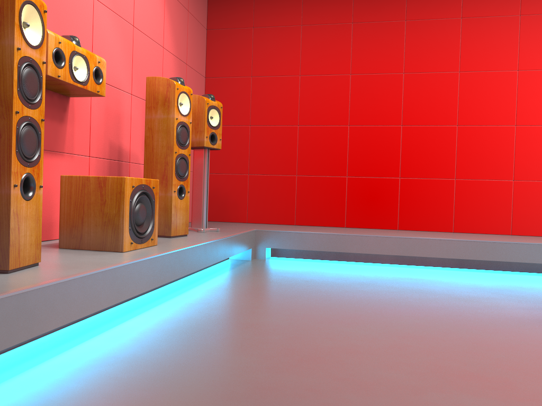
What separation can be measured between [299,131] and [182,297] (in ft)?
8.76

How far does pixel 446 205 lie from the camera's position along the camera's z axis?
440 centimetres

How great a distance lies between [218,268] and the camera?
11.2ft

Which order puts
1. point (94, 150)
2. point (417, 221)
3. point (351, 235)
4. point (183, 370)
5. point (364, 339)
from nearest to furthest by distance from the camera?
point (183, 370), point (364, 339), point (94, 150), point (351, 235), point (417, 221)

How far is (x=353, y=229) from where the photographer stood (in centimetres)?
443

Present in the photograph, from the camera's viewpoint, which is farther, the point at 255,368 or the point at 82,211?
the point at 82,211

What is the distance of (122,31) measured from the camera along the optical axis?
3.28 meters

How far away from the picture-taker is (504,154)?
4291mm

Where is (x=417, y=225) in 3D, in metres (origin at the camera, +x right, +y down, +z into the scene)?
(1.39, 0.22, 4.46)

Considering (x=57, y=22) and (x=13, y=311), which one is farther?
(x=57, y=22)

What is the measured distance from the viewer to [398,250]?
12.2ft

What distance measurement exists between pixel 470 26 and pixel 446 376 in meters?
3.84

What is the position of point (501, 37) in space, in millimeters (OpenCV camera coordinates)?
(2106, -1516, 4288)

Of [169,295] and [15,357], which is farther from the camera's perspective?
[169,295]

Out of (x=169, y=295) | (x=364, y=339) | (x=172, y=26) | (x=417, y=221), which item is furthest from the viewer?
(x=417, y=221)

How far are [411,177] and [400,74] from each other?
39.0 inches

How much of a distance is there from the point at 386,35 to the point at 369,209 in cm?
168

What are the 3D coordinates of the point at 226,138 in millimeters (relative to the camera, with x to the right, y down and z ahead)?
(-463, -671, 4854)

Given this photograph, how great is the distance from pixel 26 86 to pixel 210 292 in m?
1.40

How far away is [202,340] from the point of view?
1731 mm

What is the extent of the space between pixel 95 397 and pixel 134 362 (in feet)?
0.86

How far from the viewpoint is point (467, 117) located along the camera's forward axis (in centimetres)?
436

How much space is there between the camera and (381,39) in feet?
14.8
